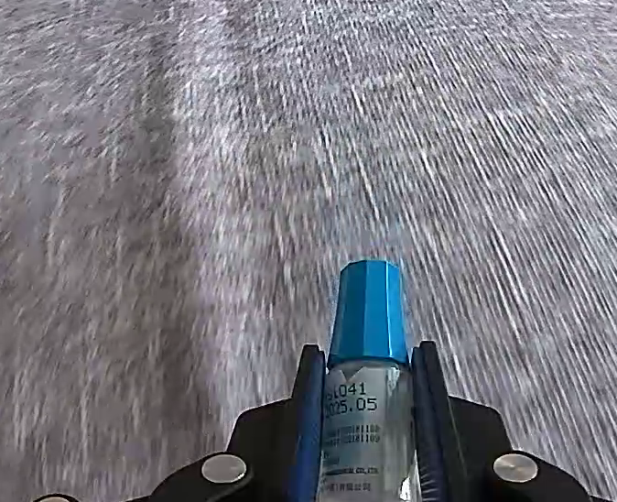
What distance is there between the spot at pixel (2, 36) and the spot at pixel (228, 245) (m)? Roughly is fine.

approx. 0.23 m

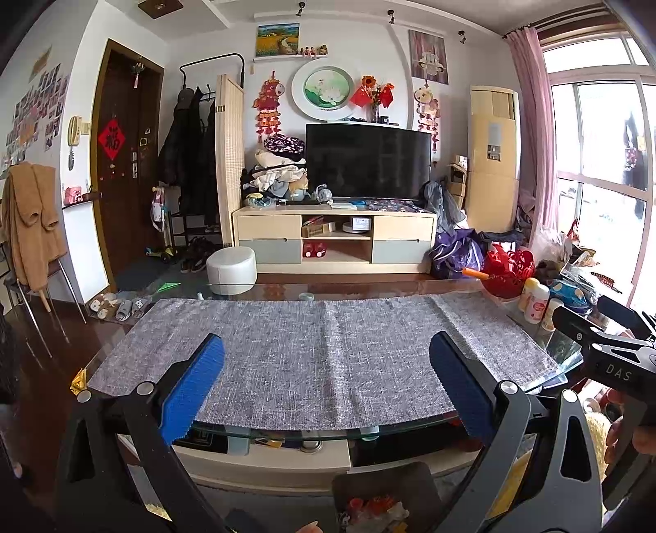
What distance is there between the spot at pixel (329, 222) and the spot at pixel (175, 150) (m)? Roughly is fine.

approx. 1.44 m

